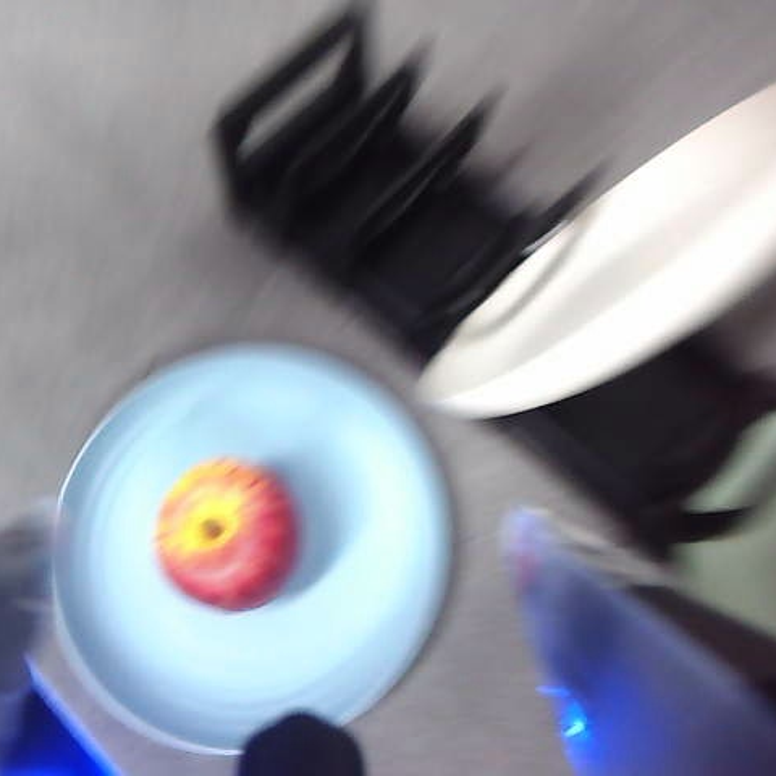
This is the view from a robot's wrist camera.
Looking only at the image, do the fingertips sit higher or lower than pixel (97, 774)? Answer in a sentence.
The fingertips are higher in the image.
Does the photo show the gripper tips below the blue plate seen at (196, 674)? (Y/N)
N.
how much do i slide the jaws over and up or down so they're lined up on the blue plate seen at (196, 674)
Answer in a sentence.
The offset is 4.6 cm to the left and 19.2 cm down.
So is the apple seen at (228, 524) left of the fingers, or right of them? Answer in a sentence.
For the apple seen at (228, 524), it's left.
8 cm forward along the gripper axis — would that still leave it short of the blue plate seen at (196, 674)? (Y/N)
Y
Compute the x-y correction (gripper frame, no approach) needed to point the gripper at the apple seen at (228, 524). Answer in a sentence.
The alignment correction needed for the apple seen at (228, 524) in the gripper frame is 2.7 cm to the left and 10.4 cm down.
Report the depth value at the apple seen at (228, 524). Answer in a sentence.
That's 32.6 cm.
